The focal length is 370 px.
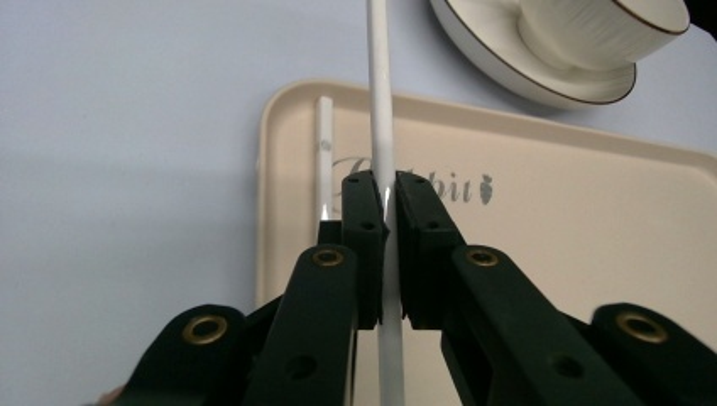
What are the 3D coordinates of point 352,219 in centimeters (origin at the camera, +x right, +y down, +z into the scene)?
(-0.1, 0.4, 8.5)

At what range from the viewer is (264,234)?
5.69 inches

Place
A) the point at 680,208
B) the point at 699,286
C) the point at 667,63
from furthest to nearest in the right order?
1. the point at 667,63
2. the point at 680,208
3. the point at 699,286

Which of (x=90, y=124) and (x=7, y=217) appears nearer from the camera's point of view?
(x=7, y=217)

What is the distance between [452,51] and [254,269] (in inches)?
8.06

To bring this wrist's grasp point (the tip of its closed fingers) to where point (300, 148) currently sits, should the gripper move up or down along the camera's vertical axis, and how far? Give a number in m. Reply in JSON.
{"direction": "up", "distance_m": 0.028}

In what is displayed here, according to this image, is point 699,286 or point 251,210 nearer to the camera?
point 251,210

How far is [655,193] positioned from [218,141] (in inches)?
11.61

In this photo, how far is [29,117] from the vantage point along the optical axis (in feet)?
0.460

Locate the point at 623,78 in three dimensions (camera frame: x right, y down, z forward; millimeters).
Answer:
(196, -92, 270)

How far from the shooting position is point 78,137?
145mm

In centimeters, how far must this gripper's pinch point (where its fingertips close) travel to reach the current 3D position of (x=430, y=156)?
9.6

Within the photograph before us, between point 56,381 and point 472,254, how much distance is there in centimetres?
13.2

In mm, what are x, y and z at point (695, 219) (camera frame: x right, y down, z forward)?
(250, 12, 270)

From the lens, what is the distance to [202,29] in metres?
0.190

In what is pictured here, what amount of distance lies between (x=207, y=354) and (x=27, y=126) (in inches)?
5.61

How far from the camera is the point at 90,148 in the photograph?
145mm

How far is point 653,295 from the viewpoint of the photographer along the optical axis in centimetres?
21.8

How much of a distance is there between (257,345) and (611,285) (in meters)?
0.216

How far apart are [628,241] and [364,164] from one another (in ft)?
0.589

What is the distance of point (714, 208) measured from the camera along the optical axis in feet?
0.936

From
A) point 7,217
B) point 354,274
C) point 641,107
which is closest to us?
point 354,274

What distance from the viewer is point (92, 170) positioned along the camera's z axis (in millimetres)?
143

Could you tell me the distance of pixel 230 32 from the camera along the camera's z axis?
0.644 ft

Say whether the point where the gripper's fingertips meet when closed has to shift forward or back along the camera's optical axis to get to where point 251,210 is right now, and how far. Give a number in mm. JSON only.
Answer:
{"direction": "forward", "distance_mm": 47}

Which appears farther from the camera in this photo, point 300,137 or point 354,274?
point 300,137

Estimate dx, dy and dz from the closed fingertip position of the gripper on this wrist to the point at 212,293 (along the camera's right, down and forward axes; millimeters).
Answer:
(-65, 32, 28)
